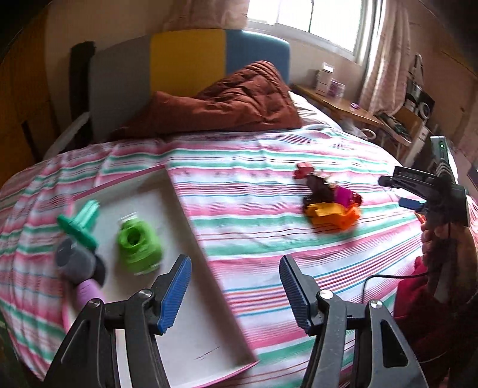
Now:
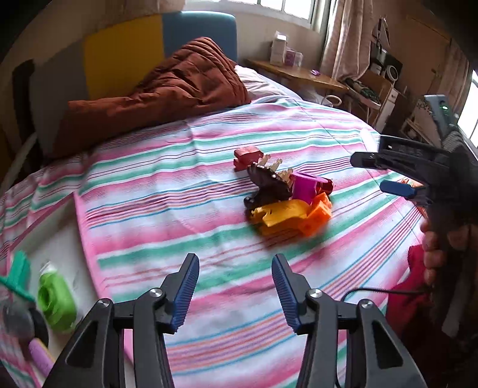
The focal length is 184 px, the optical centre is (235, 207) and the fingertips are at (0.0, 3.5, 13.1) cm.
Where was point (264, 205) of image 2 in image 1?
[316, 203]
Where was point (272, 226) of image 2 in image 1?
[322, 216]
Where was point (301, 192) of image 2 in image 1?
[341, 198]
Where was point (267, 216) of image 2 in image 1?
[318, 210]
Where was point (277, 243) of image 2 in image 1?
[323, 231]
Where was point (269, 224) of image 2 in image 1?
[320, 215]
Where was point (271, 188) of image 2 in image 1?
[322, 192]
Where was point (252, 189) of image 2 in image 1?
[306, 193]
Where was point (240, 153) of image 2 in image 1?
[300, 165]
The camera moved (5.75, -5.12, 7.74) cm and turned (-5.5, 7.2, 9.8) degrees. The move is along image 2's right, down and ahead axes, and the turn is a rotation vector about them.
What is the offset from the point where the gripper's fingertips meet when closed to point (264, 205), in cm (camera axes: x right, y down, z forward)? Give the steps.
Same point in image 1: (316, 203)
Lens distortion: too large to triangulate
Estimated depth ≈ 21.2 cm
Right of the camera ≈ 3.5 cm
Down from the camera ≈ -0.3 cm
Offset = (right, down, depth) − fingertips = (3.5, -0.3, 21.2) − (0.0, 3.5, 13.1) = (3.5, -3.8, 8.1) cm
Between the fingers? no
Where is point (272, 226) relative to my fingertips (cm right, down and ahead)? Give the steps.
Same point in image 1: (322, 216)
Lens distortion: small
Corrected for the turn = (322, 216) rotated by (5.5, -7.2, -9.8) degrees = (294, 186)
Parallax in y = 186 − 226 = -40 px
Pixels from centre = 186 − 207 = -21 px
Depth = (focal length × move down − pixels from centre × move ahead) / parallax = (184 × (-5.12) − (-21) × 7.74) / (-40) = (-942.08 − (-162.54)) / (-40) = -779.54 / (-40) = 19.5 cm
Right of the camera ≈ 4.1 cm
Down from the camera ≈ 2.0 cm
Offset = (right, down, depth) − fingertips = (4.1, 2.0, 19.5) − (0.0, 3.5, 13.1) = (4.1, -1.5, 6.4) cm
Between the fingers? no
